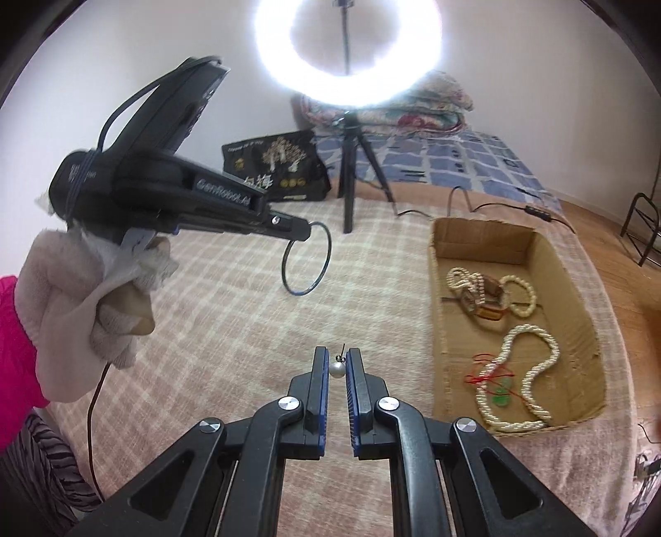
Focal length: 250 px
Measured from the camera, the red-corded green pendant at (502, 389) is 18.4cm away.
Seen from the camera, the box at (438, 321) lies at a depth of 20.1cm.
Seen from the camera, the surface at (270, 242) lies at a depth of 41.1cm.
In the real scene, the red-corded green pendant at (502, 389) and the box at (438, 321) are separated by 9.6cm, point to point.
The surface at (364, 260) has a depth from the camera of 35.0cm.
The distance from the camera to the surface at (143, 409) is 21.6cm.
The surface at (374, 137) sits 93.3cm from the camera.
